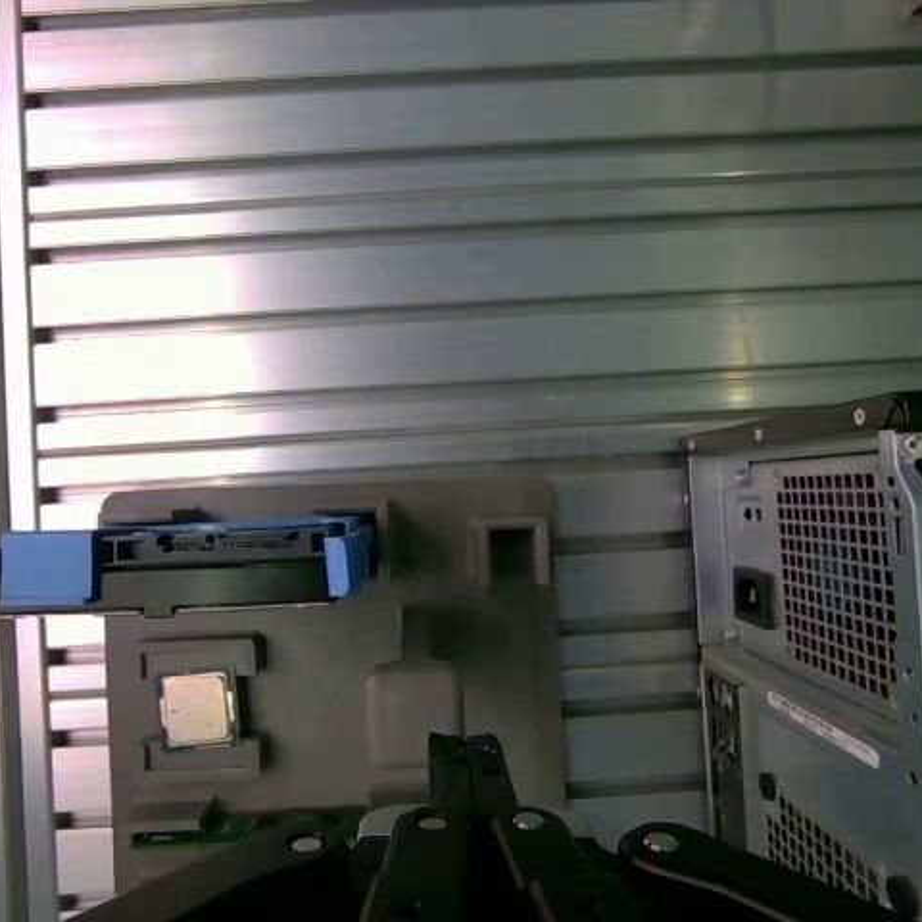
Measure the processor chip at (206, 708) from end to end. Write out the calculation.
True size ≈ 3.5 cm
Edges: (160, 711), (234, 707)
Size in pixels = √((234 − 160)² + (711 − 707)²) = 74 px
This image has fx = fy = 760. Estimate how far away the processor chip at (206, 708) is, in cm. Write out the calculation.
Depth = focal length × true size / size in pixels = 760 × 3.5 / 74 = 35.9 cm
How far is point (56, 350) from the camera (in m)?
0.375
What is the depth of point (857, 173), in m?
0.381
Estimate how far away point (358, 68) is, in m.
0.380
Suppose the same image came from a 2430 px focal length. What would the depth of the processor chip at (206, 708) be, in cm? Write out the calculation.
Depth = focal length × true size / size in pixels = 2430 × 3.5 / 74 = 114.9 cm
